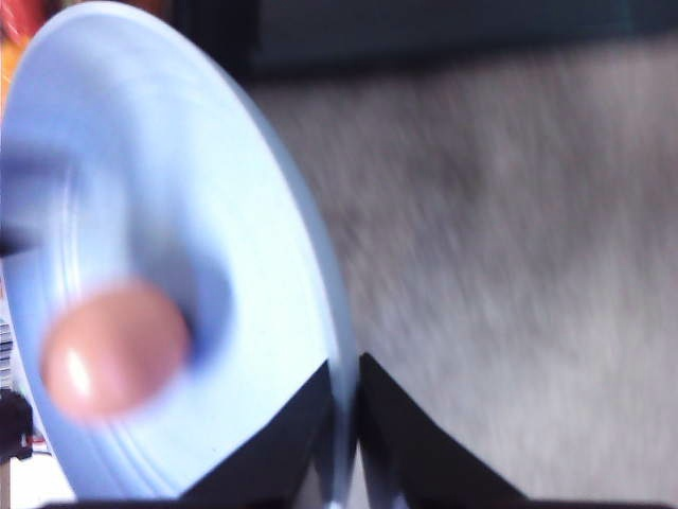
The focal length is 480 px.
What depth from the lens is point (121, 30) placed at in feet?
0.431

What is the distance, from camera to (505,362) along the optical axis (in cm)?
18.1

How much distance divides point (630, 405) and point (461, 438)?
0.065m

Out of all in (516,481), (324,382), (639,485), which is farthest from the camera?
(516,481)

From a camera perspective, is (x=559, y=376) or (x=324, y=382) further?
(x=559, y=376)

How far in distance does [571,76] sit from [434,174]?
58 millimetres

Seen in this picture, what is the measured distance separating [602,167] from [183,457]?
177mm

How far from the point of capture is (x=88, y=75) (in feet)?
0.515

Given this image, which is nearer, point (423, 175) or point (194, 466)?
point (194, 466)

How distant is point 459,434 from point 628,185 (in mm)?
112

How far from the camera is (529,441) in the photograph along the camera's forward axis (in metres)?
0.178

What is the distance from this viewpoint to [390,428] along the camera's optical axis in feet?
0.274

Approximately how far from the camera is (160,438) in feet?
0.604

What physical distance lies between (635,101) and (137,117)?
0.160 meters

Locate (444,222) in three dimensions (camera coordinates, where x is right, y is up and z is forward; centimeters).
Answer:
(3.8, 1.3, 19.2)

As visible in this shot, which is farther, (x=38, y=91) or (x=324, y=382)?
(x=38, y=91)

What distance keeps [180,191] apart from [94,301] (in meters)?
0.052

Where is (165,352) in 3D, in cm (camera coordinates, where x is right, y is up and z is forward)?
(-6.4, -3.5, 16.9)

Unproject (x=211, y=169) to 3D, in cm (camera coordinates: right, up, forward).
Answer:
(-4.2, 2.6, 14.9)

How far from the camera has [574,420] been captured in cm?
16.7

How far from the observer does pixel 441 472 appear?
0.233 feet

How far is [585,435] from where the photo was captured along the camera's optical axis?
0.543ft

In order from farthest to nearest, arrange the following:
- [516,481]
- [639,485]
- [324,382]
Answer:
[516,481], [639,485], [324,382]
